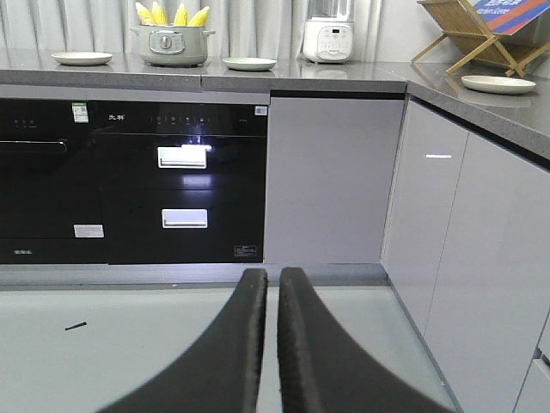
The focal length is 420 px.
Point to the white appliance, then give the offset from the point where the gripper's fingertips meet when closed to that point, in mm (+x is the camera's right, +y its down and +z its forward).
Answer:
[327, 35], offset (215, -668, 1629)

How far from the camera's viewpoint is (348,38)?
5.775ft

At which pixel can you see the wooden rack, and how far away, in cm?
[476, 39], 161.2 cm

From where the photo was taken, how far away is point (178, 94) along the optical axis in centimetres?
137.6

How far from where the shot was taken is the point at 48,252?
1589 millimetres

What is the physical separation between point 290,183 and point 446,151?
1.828 ft

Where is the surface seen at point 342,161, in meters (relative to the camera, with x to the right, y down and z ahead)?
(0.241, -0.112, 1.527)

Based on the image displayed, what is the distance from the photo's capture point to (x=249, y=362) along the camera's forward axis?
0.250ft

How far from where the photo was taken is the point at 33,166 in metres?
1.437

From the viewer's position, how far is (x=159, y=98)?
1.374m

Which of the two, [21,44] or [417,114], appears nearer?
[417,114]

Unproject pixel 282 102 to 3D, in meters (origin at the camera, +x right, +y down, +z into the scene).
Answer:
(0.025, -0.297, 1.414)

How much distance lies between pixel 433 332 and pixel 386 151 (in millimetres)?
600

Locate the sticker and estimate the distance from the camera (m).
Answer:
[80, 109], 1.374 m

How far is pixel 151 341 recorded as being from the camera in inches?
55.60

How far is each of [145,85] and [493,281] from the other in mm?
1110

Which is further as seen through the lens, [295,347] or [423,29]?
[423,29]

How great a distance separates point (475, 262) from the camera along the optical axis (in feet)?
3.308

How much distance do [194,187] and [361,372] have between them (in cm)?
148.5

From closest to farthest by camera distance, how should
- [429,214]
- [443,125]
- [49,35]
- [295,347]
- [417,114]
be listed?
1. [295,347]
2. [443,125]
3. [429,214]
4. [417,114]
5. [49,35]

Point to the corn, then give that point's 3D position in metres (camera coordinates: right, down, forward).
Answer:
[180, 15], at (-0.347, -0.659, 1.600)

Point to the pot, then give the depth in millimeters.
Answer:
(169, 44), 1531 millimeters
